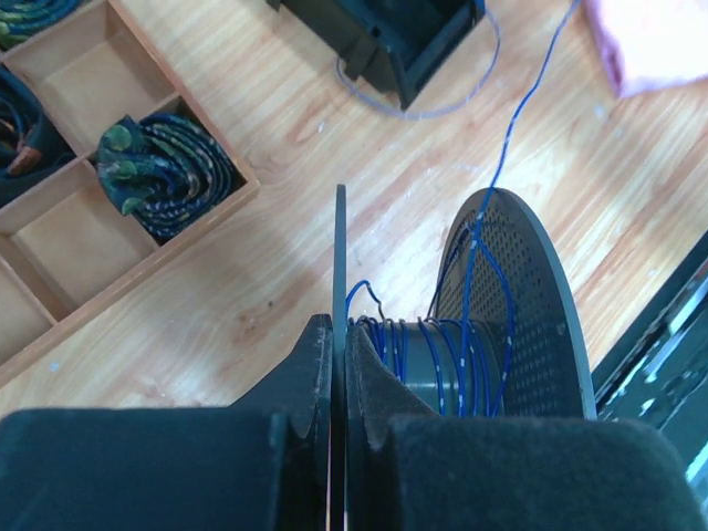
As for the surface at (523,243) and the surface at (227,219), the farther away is the surface at (227,219).
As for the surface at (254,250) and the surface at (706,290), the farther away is the surface at (706,290).
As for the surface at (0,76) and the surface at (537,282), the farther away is the surface at (0,76).
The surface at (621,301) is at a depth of 489mm.
